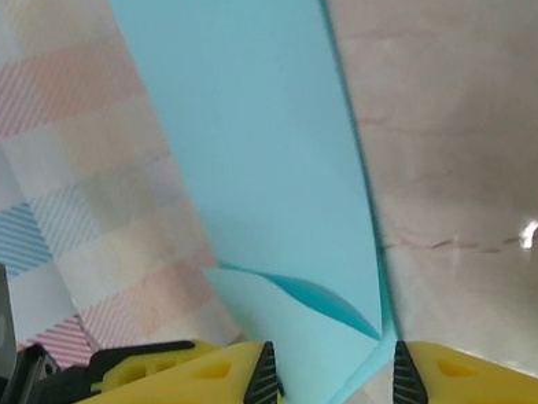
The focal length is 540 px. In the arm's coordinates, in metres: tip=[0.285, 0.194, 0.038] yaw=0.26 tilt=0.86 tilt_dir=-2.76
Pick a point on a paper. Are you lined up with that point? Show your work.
Paper: at (227, 33)
Spot straight below the gripper: (443, 287)
Gap right in the picture ≈ -0.069 m
Gap up in the picture ≈ 0.038 m
Picture right, in the arm's axes = (cos(yaw), sin(yaw)) = (cos(0.26), sin(0.26)) = (0.966, 0.257)
Picture up, in the arm's axes = (-sin(yaw), cos(yaw)) = (-0.257, 0.966)
Move = gap right × picture right + gap up × picture up = -0.069 × (0.966, 0.257) + 0.038 × (-0.257, 0.966) = (-0.076, 0.019) m
Target = tip + move = (0.285, 0.194) + (-0.076, 0.019) = (0.209, 0.213) m
Length of the move = √((-0.076)² + 0.019²) = 0.078 m
Lined up (within 0.02 m)? 0.078 ≥ 0.02, so no
